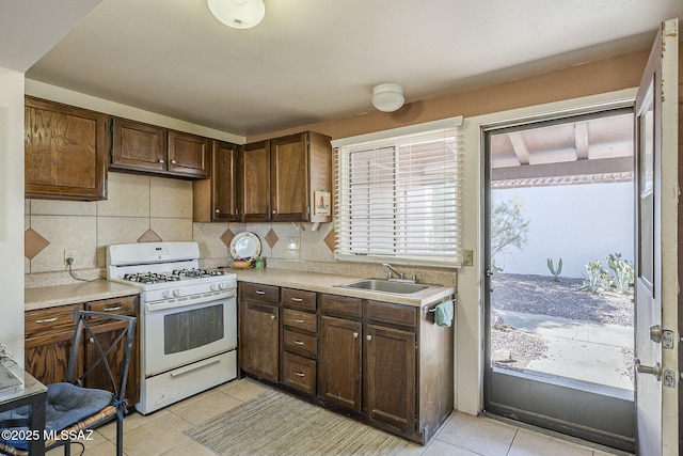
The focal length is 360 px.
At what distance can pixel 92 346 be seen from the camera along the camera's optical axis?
234 cm

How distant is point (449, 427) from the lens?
8.00ft

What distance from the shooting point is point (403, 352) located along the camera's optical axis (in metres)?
2.27

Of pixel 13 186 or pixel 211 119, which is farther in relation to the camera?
pixel 211 119

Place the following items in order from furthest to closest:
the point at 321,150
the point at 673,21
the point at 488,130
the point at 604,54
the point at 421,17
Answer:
the point at 321,150 > the point at 488,130 > the point at 604,54 > the point at 421,17 > the point at 673,21

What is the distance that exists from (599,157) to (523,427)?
1822mm

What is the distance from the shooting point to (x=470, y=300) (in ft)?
8.59

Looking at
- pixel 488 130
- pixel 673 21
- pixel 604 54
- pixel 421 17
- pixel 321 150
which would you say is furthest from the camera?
pixel 321 150

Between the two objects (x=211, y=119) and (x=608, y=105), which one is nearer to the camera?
(x=608, y=105)

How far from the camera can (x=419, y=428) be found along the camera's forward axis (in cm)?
222

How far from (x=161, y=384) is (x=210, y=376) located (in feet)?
1.34

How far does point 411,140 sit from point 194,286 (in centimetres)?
206

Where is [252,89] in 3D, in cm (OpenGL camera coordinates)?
(-66, 103, -271)

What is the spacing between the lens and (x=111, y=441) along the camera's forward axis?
2.25 metres

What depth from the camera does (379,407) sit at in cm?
239

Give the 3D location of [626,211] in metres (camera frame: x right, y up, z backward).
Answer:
(1.71, 0.10, -2.18)

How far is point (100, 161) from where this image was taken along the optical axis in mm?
2621

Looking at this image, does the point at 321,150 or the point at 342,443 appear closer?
the point at 342,443

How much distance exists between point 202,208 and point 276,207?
0.76 m

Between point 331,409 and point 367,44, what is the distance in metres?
2.42

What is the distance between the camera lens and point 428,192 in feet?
9.24

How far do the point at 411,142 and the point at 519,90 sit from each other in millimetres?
824

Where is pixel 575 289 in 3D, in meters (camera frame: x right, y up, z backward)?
(1.54, -0.41, -2.39)
